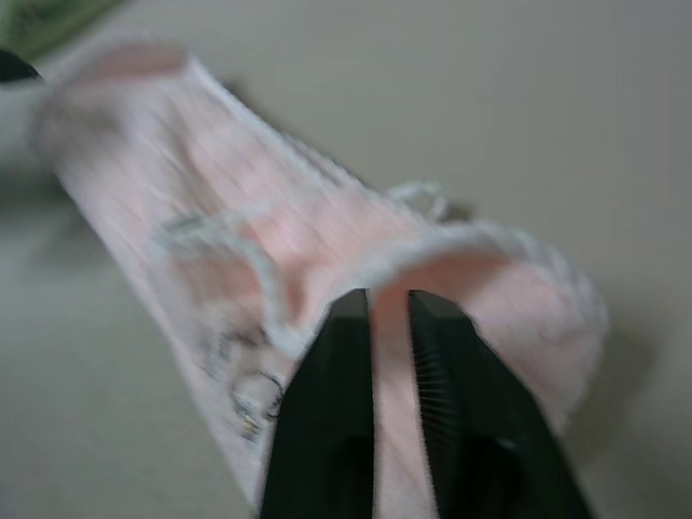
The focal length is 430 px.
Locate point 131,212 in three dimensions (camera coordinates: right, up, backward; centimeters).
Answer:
(-10.3, 2.3, -20.9)

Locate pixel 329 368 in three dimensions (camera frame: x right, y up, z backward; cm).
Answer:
(-0.2, -1.7, -6.8)

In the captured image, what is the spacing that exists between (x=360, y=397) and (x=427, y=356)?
0.018m

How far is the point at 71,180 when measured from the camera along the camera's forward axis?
9.22 inches

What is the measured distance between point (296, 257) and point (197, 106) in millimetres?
140

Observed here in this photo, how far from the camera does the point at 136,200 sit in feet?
0.693

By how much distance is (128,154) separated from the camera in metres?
0.226

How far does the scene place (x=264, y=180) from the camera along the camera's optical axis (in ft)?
0.652

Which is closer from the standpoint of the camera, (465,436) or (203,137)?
(465,436)

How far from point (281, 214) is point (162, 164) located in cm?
8.2

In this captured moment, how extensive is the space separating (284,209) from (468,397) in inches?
5.07

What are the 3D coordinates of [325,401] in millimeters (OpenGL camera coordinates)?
(-2, -21, -63)

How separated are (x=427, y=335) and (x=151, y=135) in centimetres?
20.8

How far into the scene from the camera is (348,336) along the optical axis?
7.5cm

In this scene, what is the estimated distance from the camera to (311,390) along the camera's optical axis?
2.60 inches

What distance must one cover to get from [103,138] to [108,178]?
0.105ft

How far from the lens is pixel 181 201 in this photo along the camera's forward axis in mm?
201

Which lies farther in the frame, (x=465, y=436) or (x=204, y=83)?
(x=204, y=83)

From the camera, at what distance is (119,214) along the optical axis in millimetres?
211

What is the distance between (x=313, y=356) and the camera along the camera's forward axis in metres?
0.072
